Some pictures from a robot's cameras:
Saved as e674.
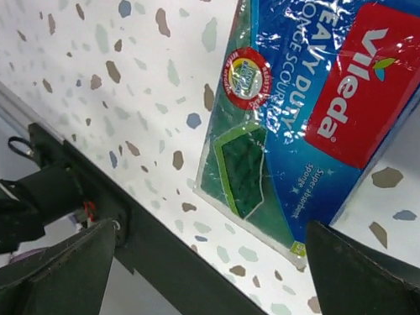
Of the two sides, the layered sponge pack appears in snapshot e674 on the right.
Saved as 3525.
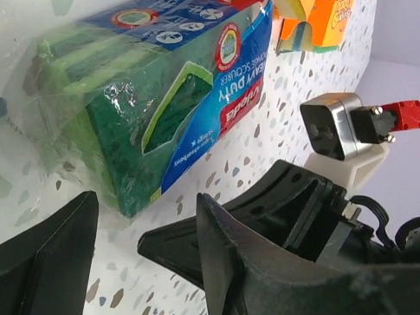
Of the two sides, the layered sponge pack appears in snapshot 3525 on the left.
